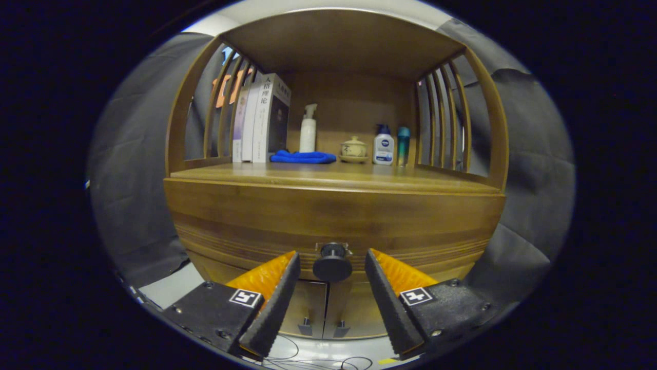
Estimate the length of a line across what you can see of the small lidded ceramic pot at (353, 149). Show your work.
Physical size ≈ 7.5 cm
Edges: (341, 149), (367, 149)
Size in pixels = 367 - 341 = 26 px
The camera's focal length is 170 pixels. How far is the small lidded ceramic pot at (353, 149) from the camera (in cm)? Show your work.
Distance = focal length × physical size / size in pixels = 170 × 7.5 / 26 = 49.0 cm
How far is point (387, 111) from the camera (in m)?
0.51
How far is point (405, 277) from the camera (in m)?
0.09
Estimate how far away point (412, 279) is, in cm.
8.6
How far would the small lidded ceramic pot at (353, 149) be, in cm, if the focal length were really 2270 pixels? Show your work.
Distance = focal length × physical size / size in pixels = 2270 × 7.5 / 26 = 654.8 cm
